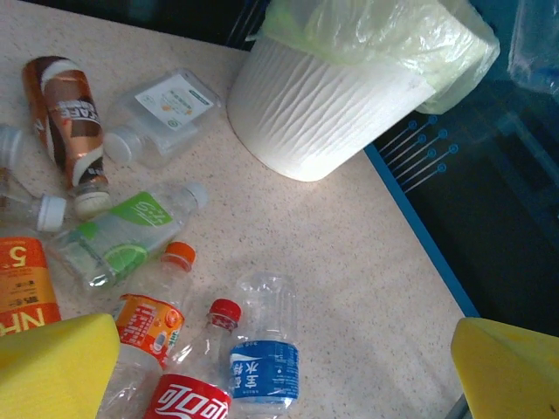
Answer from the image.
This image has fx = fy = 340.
The gripper needs to line up with the brown bottle near (66, 126); what side-to-side move does that take, in m?
=> That's 0.206 m to the left.
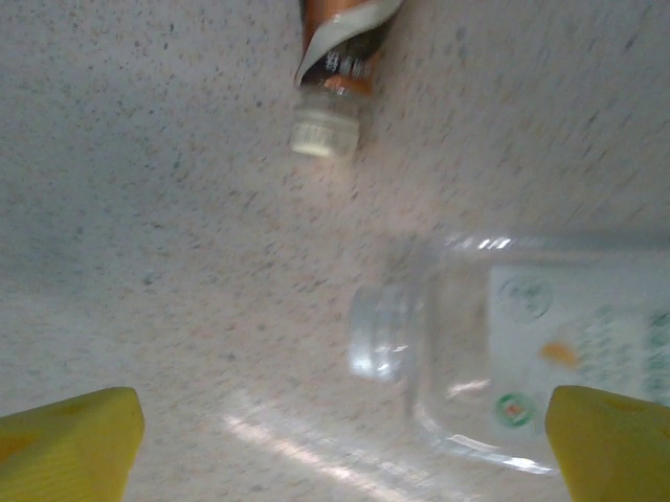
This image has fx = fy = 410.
The gripper needs to line up with the bottle near (498, 319); what side-to-side move does that take, in m?
=> That's 0.074 m to the right.
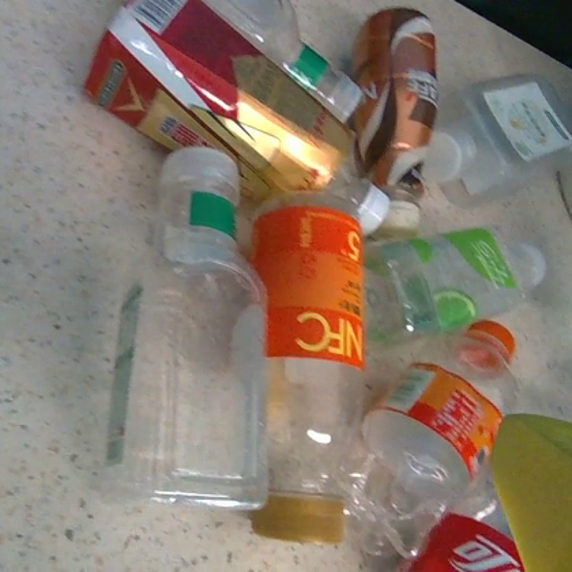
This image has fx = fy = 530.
The gripper needs to line up with the orange NFC bottle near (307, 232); what side-to-side move does that take, in m?
=> That's 0.036 m to the right.
